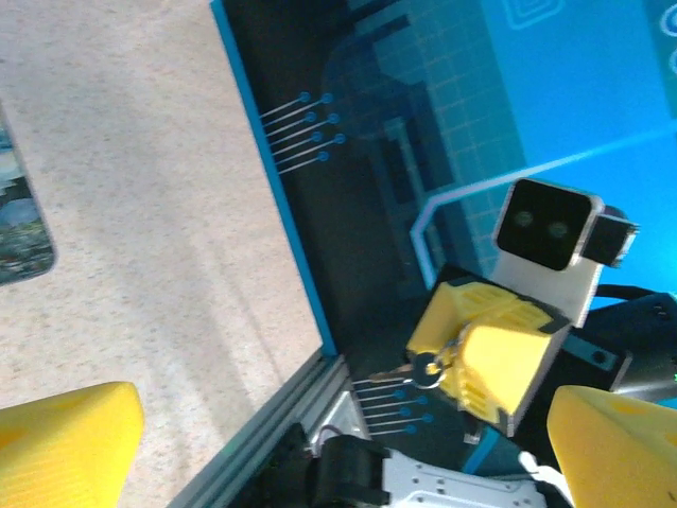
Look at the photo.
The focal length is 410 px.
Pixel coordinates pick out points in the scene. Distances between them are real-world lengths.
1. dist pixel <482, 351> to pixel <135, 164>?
43.2 centimetres
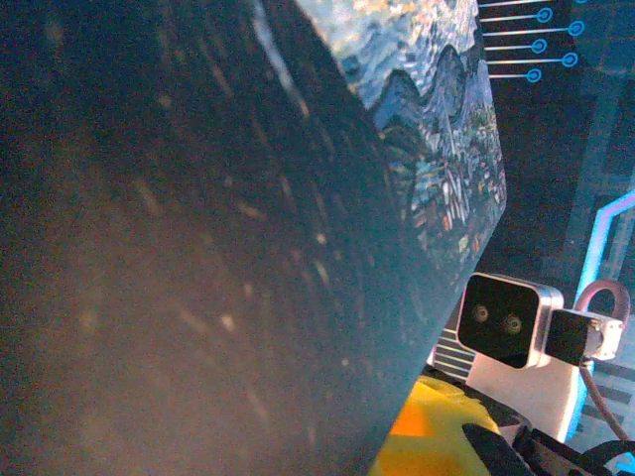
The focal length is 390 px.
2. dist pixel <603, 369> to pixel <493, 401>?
54.7 centimetres
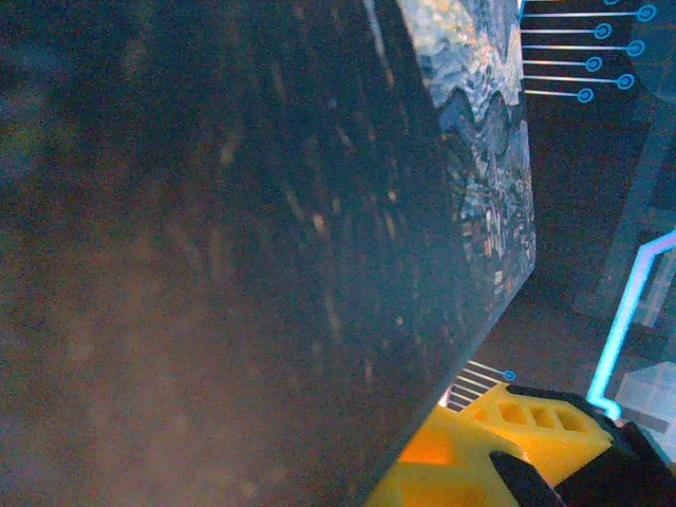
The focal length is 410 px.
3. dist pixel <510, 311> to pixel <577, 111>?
29.8 centimetres
